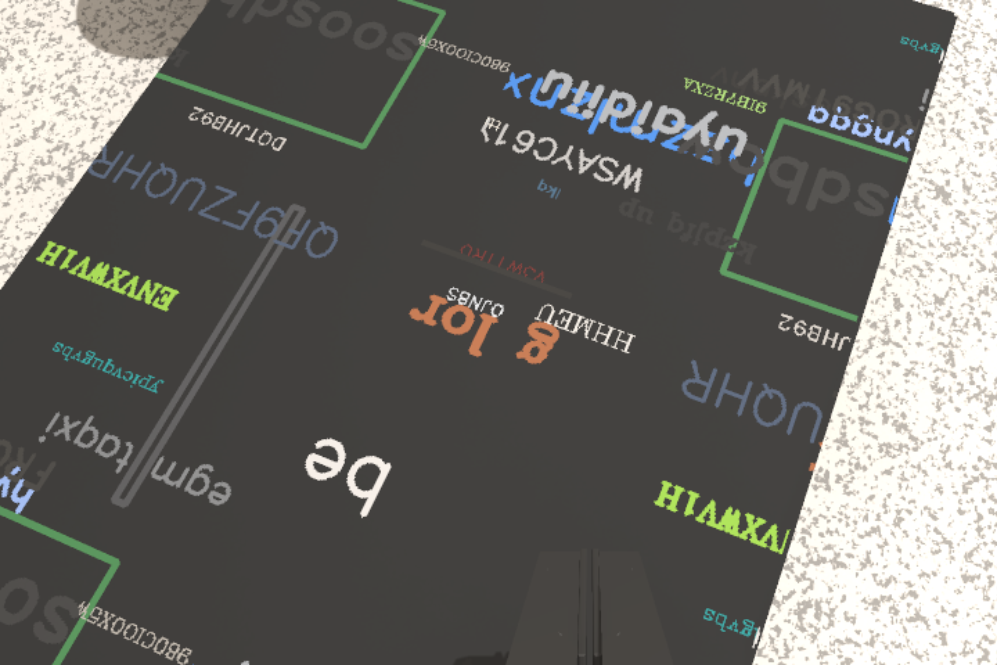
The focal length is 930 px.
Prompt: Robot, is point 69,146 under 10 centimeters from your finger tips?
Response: no

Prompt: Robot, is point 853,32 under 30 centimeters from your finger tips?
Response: yes

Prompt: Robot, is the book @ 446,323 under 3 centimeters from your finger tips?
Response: no

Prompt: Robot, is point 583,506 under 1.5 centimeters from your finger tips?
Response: no

